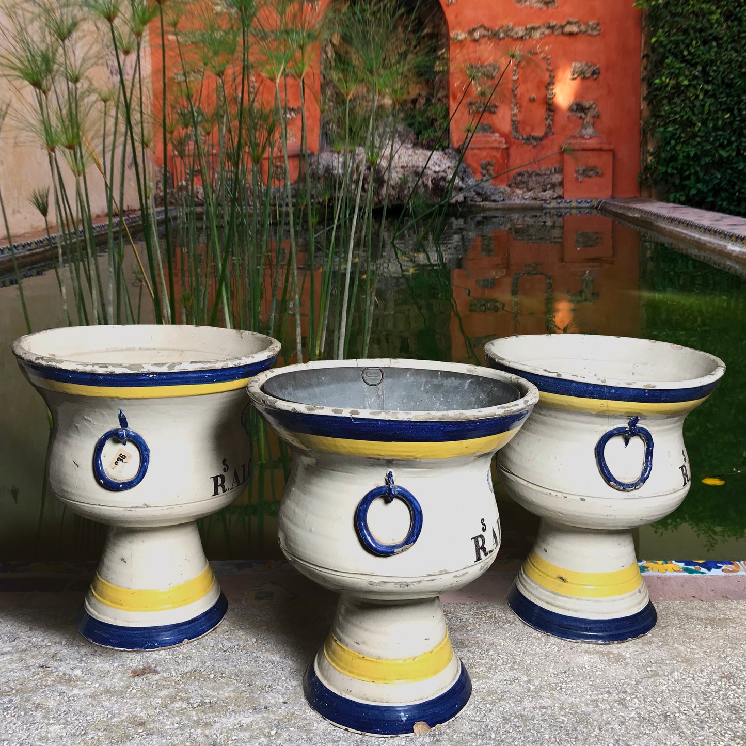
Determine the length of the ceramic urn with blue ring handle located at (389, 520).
1.8ft
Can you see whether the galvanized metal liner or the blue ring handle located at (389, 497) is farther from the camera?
the galvanized metal liner
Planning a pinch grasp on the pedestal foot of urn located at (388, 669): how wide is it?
0.8ft
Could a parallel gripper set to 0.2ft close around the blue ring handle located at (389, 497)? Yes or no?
no
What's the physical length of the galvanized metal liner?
1.4ft
